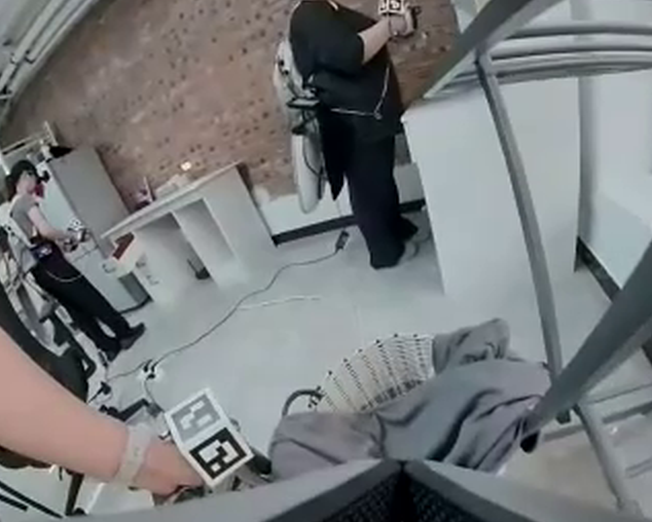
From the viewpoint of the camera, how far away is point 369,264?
70.83 inches

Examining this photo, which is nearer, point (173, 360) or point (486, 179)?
point (486, 179)

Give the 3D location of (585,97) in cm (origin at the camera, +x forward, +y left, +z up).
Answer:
(76.3, -81.3, 59.2)

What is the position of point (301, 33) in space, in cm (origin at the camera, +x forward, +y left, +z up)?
(113.8, 13.3, 89.5)

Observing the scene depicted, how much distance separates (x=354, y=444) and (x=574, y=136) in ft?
3.793

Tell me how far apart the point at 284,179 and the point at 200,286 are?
1096 millimetres

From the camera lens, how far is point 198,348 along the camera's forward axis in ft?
5.731

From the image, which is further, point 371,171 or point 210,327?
point 210,327

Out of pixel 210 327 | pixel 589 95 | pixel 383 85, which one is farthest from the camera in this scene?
pixel 210 327

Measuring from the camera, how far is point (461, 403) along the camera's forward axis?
1.261ft

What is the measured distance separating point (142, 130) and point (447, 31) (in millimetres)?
2424

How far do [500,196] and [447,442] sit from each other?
0.939 meters

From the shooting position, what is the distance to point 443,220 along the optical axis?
113.4cm

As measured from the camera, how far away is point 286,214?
2.588 meters

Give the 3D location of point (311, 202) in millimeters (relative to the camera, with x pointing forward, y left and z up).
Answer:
(1564, 74, 288)

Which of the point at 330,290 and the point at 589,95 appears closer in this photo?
the point at 589,95

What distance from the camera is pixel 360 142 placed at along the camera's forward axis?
4.319ft

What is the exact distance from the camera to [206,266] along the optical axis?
2.333 metres

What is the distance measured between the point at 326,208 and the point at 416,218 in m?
0.726

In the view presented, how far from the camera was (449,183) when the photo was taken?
3.467 ft

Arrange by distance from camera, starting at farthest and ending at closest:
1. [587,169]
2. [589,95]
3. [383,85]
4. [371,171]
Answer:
[371,171]
[383,85]
[587,169]
[589,95]

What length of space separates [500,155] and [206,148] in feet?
7.310

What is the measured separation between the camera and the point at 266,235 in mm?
2604
